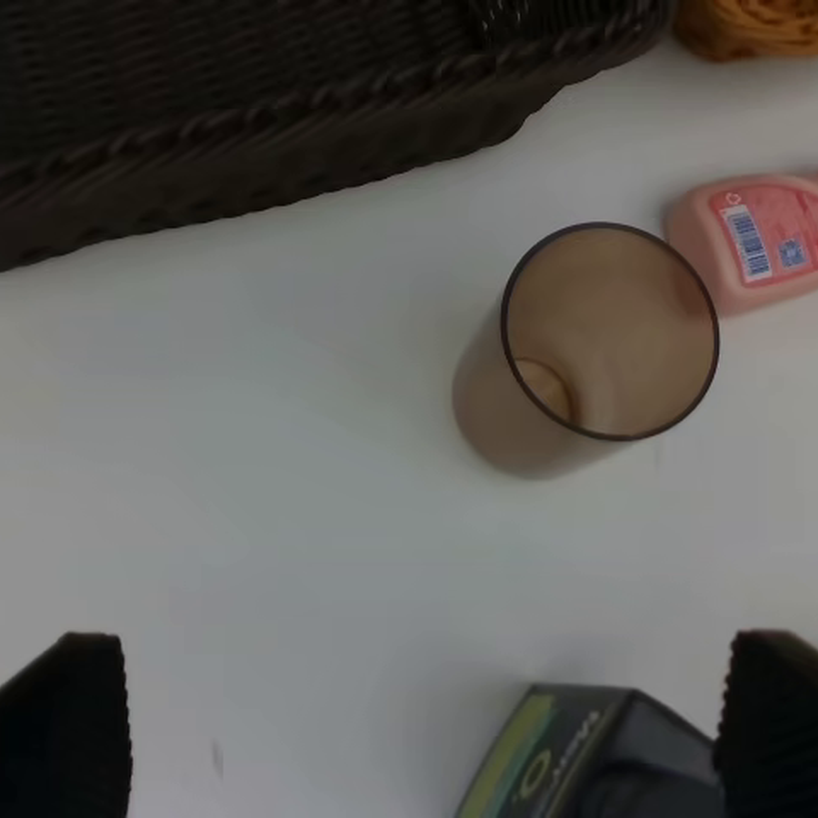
1. What's the offset between my fingertips and the dark basket seen at (21, 132), per axis of my own frame? No need to be exact.
14cm to the left; 2cm up; 30cm forward.
2. camera to the pink bottle seen at (767, 239) distance pls
No need to be exact.
40cm.
3. Find the left/right offset of the pink bottle seen at (767, 239) relative to the tips of the gripper. No need to be exact.
14cm to the right.
